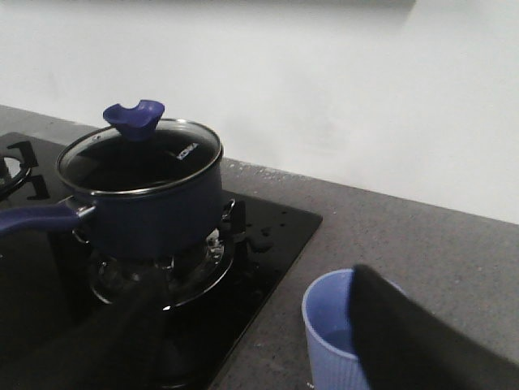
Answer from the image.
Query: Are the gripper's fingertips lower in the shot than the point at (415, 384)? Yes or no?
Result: No
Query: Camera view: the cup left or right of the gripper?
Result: Right
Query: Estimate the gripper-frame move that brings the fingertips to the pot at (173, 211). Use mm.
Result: 87 mm left, 91 mm down and 261 mm forward
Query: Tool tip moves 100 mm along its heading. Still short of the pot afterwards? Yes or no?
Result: Yes
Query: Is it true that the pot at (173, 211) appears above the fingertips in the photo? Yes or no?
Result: Yes
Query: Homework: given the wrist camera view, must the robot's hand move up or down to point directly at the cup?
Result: Down
